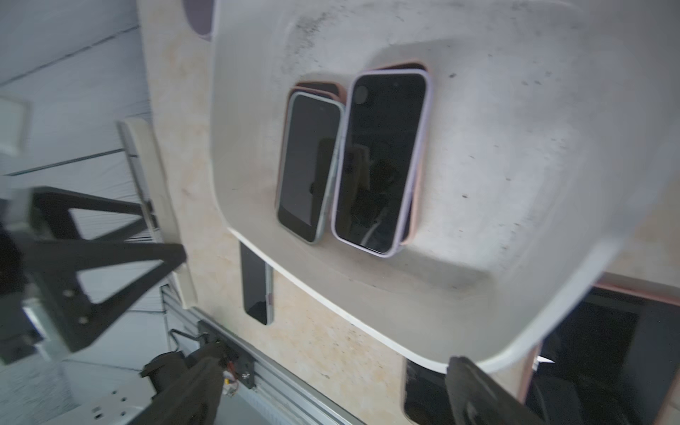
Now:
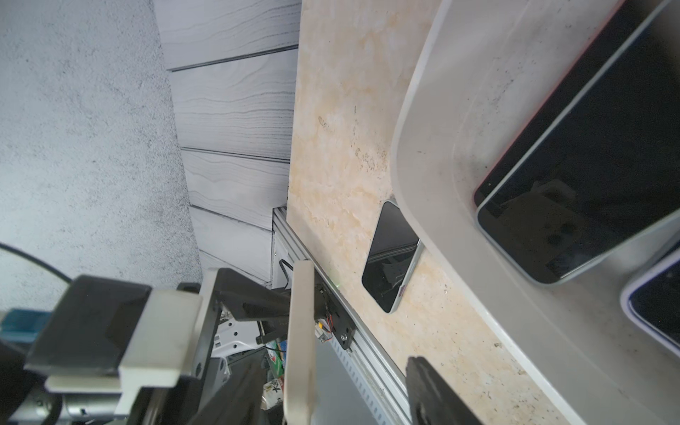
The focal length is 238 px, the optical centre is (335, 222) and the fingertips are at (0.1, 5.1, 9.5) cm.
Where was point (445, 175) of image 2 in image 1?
[256, 199]
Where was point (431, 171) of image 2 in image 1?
[248, 200]
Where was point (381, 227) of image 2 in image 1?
[243, 255]
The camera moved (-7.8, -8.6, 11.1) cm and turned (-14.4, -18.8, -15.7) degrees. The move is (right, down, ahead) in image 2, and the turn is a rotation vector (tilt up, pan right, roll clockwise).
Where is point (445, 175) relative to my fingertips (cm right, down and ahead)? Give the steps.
Same point in image 1: (256, 199)
Lens distortion: small
Without the rotation = (256, 199) rotated by (14.4, 18.8, 15.7) degrees = (351, 128)
Disparity in x = 351 - 445 = -94 px
Pixels from centre = 351 - 335 = 16 px
Depth = (focal length * move right - pixels from centre * move ahead) / disparity = (238 * (-7.8) - 16 * 11.1) / (-94) = (-1856.4 - 177.6) / (-94) = -2034 / (-94) = 21.6 cm
Right of the camera ~ 10.0 cm
Down from the camera ~ -4.0 cm
Offset = (right, down, depth) - fingertips = (10.0, -4.0, 21.6) - (0.1, 5.1, 9.5) = (9.9, -9.1, 12.1) cm
Would closing now pinch that exact spot? no
